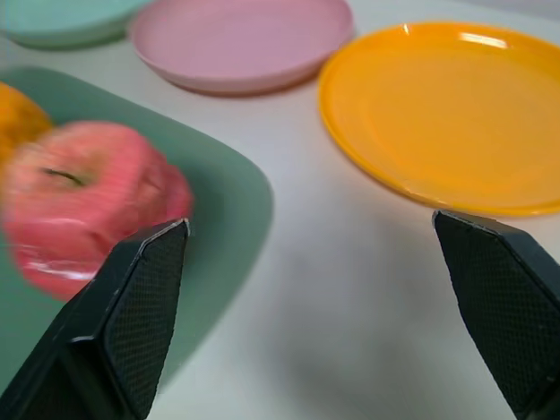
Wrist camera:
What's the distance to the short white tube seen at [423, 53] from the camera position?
I'd need a view that shows the short white tube, and this one doesn't.
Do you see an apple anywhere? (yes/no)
yes
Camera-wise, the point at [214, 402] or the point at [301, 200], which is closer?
Checking the point at [214, 402] against the point at [301, 200], the one with less depth is the point at [214, 402].
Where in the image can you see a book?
I'd need a view that shows the book, and this one doesn't.
